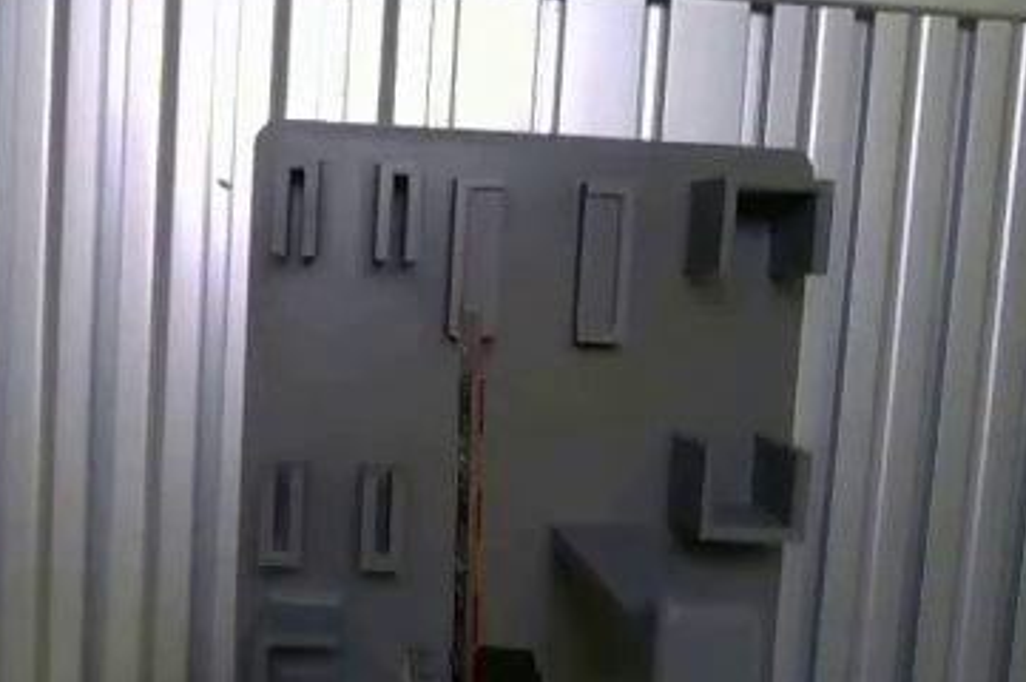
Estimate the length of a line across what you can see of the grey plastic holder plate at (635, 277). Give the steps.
Real span ≈ 20.5 cm
Edges: (244, 412), (789, 435)
Span in pixels = √((789 − 244)² + (435 − 412)²) = 545 px
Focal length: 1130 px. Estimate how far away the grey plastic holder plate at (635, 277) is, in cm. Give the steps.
Distance from the camera = focal length × real span / span in pixels = 1130 × 20.5 / 545 = 42.5 cm
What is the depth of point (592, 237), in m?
0.41
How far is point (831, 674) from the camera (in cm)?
43.9
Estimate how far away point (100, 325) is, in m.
0.42
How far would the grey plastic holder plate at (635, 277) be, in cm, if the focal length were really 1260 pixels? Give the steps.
Distance from the camera = focal length × real span / span in pixels = 1260 × 20.5 / 545 = 47.4 cm
